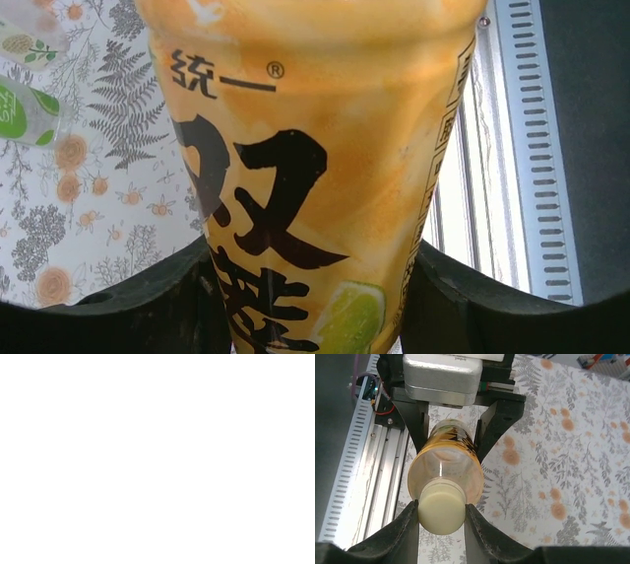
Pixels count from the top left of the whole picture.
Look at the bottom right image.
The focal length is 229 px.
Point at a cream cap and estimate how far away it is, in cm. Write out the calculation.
Position in the image: (441, 507)
Edges: (440, 535), (442, 478)
Size in the image = sqrt((442 - 440)^2 + (535 - 478)^2) = 57 px
Real size ≈ 3.5 cm
Distance = focal length * real size / size in the image = 229 * 3.5 / 57 = 14.1 cm
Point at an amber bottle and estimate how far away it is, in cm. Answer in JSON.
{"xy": [447, 465], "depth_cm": 16.8}
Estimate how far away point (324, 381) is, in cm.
53.6
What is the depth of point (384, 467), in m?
0.50
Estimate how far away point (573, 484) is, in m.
0.58
